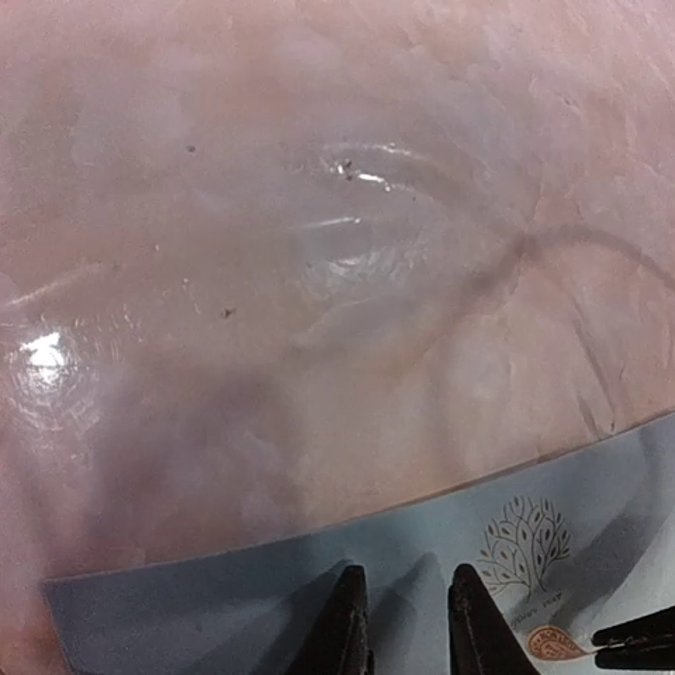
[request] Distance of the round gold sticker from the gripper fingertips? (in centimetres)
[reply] 6.2 cm
